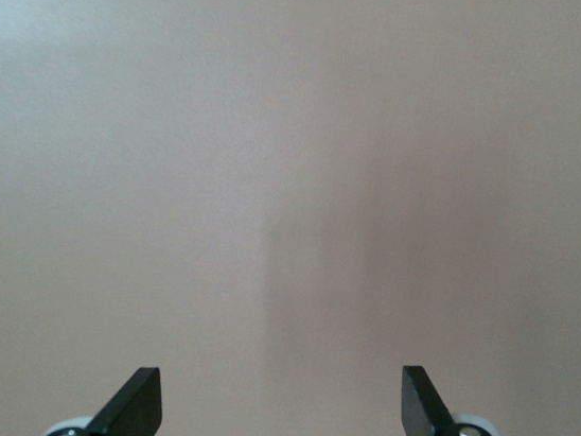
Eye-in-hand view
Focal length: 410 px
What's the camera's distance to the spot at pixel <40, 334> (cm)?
approximately 32.5cm

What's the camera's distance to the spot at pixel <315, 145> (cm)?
approximately 30.2cm

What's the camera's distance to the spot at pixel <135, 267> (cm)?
approximately 31.7cm

